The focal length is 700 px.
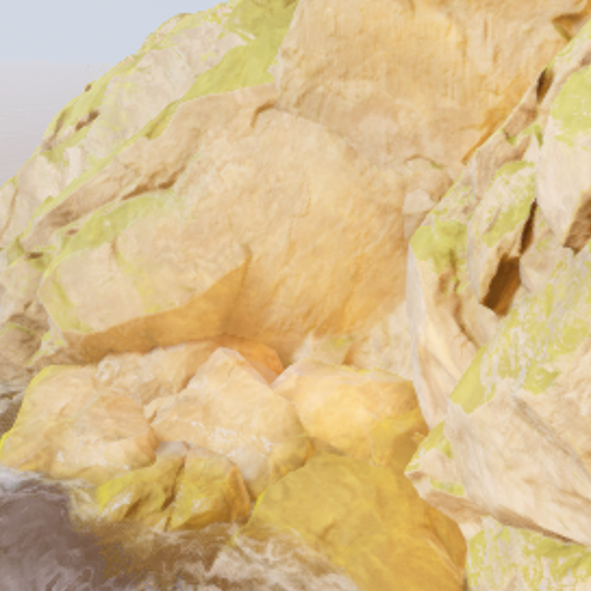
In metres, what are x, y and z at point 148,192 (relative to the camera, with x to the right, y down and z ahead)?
(-4.22, -3.04, 19.62)

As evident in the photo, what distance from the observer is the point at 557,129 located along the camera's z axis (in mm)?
12055

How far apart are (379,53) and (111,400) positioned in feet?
37.5

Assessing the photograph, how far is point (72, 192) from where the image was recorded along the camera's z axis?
2043 centimetres

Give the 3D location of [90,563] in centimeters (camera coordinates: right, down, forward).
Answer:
(-455, 569, 1659)

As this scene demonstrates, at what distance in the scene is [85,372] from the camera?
2035 centimetres

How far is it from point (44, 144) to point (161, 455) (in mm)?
14020

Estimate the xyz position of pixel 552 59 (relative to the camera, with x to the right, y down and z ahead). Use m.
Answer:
(5.04, -4.64, 13.12)

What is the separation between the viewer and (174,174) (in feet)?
62.6

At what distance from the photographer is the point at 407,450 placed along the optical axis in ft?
58.1

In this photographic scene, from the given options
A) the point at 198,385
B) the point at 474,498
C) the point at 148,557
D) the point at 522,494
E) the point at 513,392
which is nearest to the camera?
the point at 513,392

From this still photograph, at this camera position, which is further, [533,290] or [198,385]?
[198,385]

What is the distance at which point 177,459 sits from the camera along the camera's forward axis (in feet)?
57.9

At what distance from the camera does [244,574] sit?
628 inches

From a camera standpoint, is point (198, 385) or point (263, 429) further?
point (198, 385)

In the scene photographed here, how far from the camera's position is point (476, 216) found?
14727 mm

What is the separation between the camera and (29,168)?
974 inches

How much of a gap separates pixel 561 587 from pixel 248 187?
1101 cm

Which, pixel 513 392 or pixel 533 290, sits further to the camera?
pixel 533 290

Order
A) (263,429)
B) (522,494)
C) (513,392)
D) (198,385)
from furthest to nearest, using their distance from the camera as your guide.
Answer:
(198,385) > (263,429) > (522,494) > (513,392)

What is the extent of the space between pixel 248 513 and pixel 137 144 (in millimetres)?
9859

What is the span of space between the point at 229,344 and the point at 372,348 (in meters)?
4.01

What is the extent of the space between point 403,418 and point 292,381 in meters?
2.95
